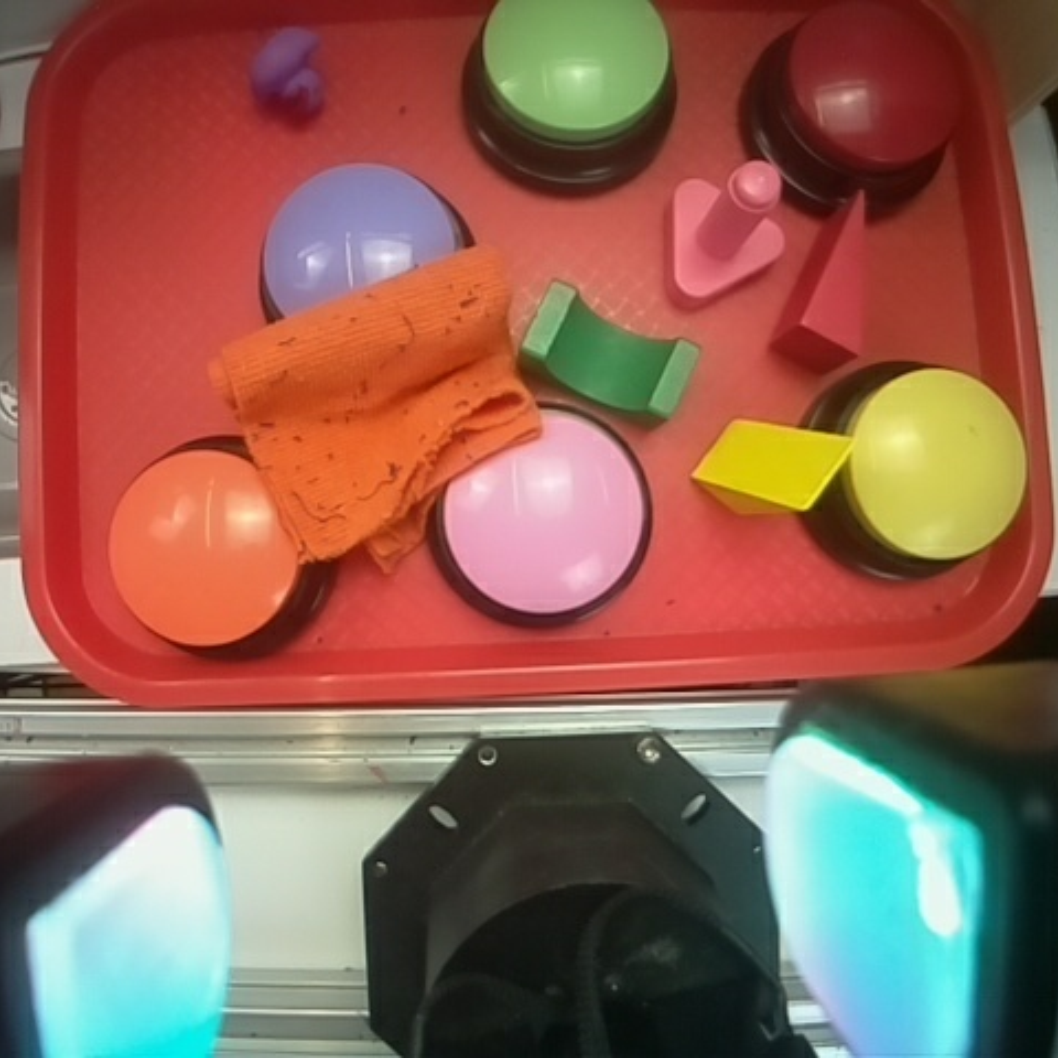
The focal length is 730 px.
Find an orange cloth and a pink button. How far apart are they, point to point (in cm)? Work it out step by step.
Orange cloth: at (375, 402), depth ≈ 26.2 cm
Pink button: at (545, 510), depth ≈ 25.8 cm
Difference in the image plane ≈ 7.2 cm
Depth difference = 26.2 − 25.8 = 0.4 cm
Distance = √(difference in the image plane² + depth difference²) = √(7.2² + 0.4²) = 7.2 cm
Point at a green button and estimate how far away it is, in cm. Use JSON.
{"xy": [576, 65], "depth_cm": 26.3}
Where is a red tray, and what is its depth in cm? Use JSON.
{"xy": [78, 441], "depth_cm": 28.9}
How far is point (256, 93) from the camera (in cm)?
28.4
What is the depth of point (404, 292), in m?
0.246
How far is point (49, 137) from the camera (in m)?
0.281
